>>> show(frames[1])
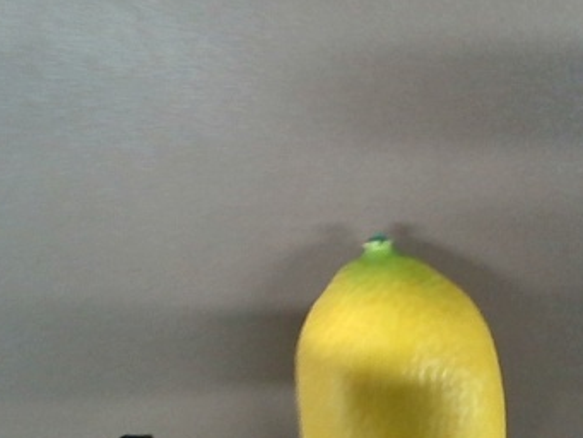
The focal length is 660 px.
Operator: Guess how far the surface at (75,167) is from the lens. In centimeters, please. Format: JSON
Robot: {"value_cm": 22.8}
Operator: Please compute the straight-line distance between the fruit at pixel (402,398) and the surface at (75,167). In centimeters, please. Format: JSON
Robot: {"value_cm": 12.9}
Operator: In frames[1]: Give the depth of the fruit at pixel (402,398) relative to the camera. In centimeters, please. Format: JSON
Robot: {"value_cm": 17.9}
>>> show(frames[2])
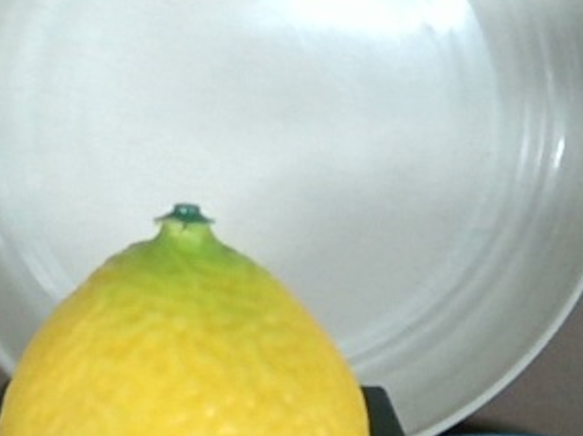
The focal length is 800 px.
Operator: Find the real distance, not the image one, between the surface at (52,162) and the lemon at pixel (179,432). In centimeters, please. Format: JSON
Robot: {"value_cm": 12.2}
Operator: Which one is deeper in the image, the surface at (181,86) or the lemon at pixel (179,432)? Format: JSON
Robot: {"value": "surface at (181,86)"}
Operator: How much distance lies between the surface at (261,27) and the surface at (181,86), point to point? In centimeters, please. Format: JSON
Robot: {"value_cm": 2.8}
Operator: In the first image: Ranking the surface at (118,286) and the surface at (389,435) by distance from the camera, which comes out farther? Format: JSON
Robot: {"value": "surface at (118,286)"}
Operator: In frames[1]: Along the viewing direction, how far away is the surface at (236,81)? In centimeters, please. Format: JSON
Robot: {"value_cm": 21.8}
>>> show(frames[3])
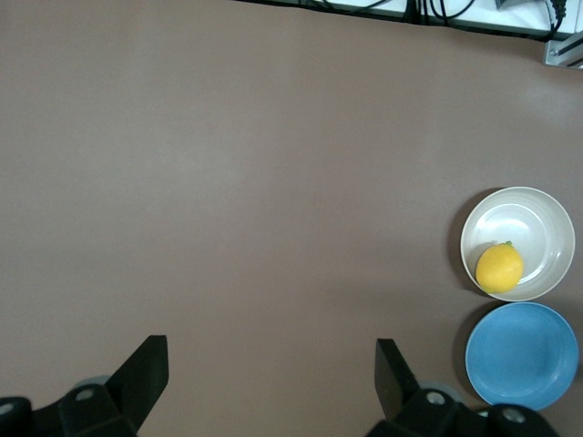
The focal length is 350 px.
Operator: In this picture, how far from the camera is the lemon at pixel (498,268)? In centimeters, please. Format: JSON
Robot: {"value_cm": 56.6}
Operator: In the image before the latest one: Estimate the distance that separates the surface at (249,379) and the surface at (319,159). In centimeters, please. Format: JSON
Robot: {"value_cm": 12.1}
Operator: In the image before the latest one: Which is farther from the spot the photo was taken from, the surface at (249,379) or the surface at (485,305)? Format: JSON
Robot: {"value": "surface at (485,305)"}
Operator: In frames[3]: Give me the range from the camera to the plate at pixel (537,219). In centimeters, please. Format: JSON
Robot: {"value_cm": 61.2}
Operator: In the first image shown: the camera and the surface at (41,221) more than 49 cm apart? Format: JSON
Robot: {"value": false}
